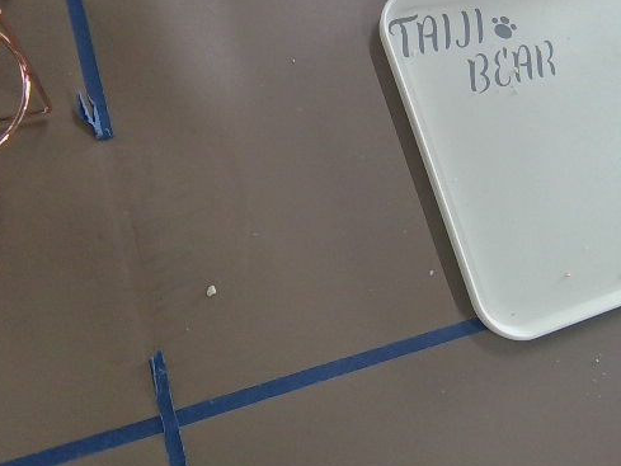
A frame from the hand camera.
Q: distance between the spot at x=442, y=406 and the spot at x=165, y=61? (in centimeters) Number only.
28.9
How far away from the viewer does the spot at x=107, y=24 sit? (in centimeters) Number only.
38.7
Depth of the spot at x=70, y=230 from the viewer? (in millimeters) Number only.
358
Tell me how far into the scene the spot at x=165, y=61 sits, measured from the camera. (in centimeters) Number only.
39.1
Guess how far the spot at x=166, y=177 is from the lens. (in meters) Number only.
0.376
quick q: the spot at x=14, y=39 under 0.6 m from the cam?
Yes.
